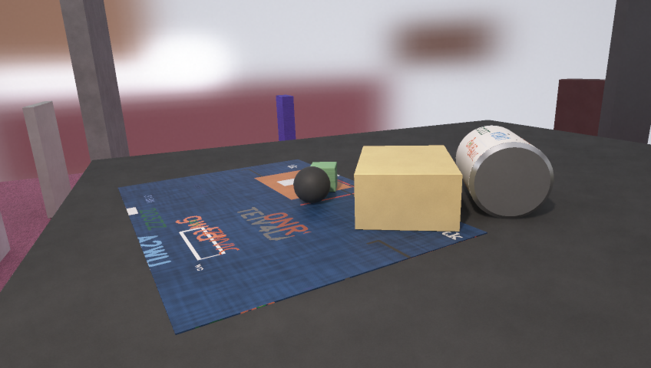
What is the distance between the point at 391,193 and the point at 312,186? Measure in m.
0.101

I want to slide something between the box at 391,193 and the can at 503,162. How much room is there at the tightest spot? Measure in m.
0.013

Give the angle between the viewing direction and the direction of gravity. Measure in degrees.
74

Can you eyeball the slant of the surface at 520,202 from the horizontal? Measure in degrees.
90

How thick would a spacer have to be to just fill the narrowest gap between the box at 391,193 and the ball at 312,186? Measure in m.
0.033

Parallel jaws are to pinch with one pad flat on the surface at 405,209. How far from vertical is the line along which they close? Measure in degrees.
90

